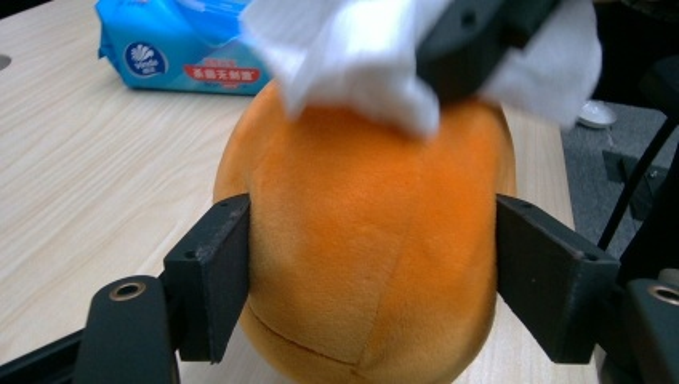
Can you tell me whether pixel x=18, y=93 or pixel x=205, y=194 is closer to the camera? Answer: pixel x=205, y=194
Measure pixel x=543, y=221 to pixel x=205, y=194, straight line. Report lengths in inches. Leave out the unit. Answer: 7.7
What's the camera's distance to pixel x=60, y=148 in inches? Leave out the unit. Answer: 9.8
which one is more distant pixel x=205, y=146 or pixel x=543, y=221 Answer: pixel x=205, y=146
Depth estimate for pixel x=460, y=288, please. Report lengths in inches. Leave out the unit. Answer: 3.0
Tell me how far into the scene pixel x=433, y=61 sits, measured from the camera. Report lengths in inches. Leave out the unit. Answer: 2.6
